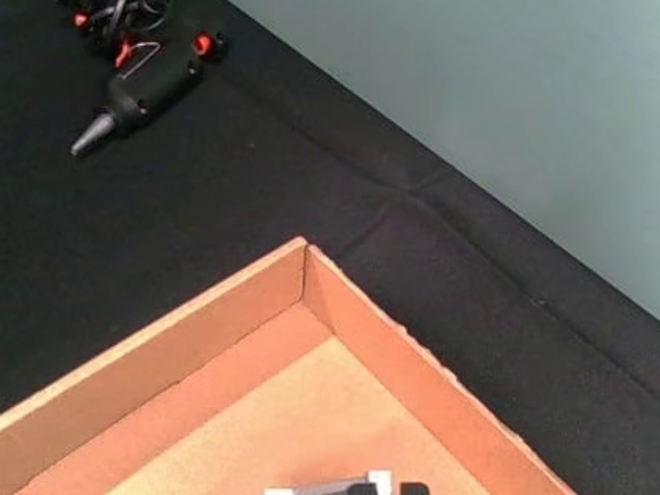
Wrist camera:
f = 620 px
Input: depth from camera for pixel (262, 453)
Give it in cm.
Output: Approx. 23.5 cm
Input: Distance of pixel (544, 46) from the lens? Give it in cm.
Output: Approx. 57.5 cm
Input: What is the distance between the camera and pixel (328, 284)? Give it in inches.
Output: Approx. 10.0 in
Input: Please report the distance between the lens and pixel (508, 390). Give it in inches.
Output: Approx. 10.4 in
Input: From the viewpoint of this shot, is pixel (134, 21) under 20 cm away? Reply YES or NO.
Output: NO
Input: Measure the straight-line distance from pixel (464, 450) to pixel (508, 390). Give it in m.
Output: Approx. 0.042 m
